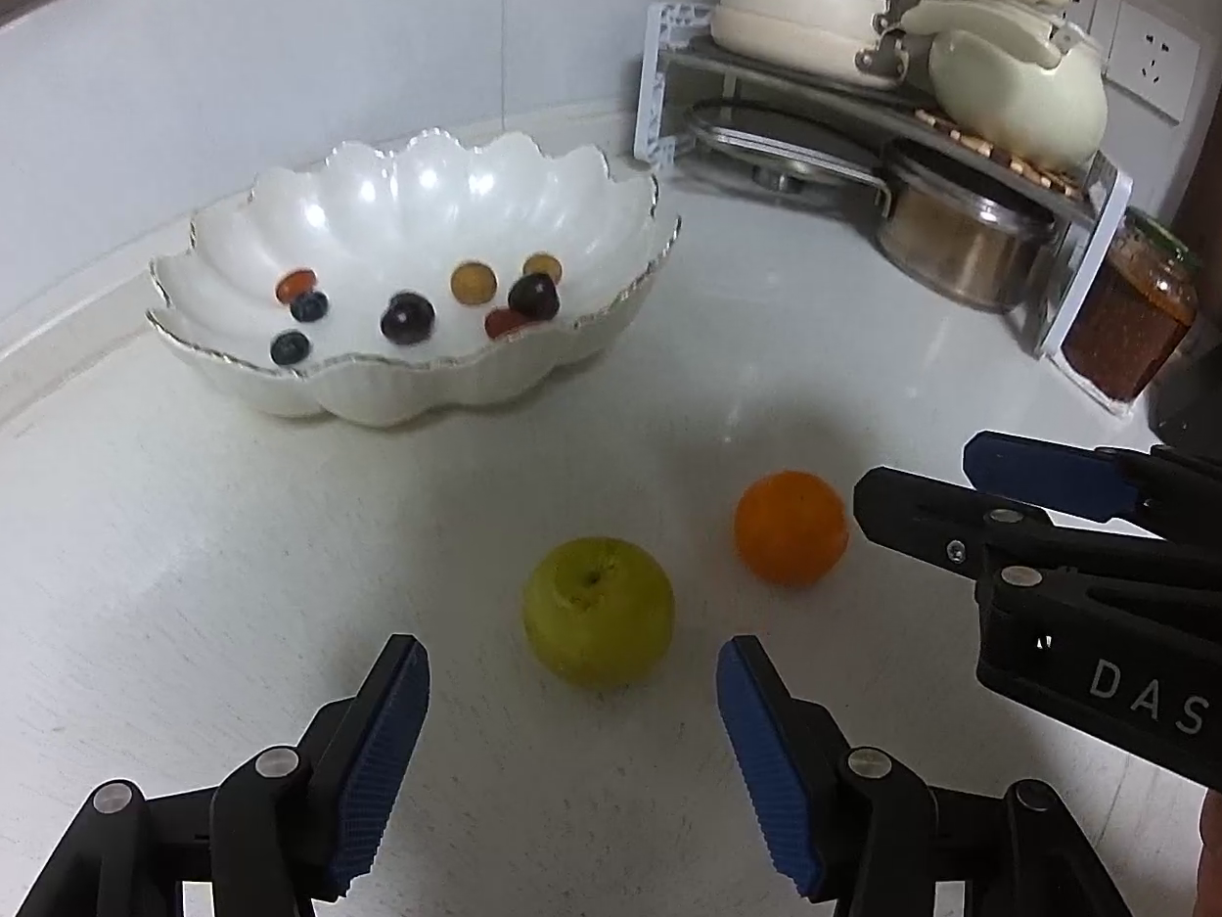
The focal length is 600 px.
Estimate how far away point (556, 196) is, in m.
0.361
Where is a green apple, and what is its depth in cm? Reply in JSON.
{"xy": [598, 598], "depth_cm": 17.2}
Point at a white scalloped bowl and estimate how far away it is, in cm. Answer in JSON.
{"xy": [381, 222], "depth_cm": 37.3}
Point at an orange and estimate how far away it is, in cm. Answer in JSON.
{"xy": [793, 531], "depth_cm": 20.6}
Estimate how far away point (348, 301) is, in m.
0.331
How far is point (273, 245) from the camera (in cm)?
33.2
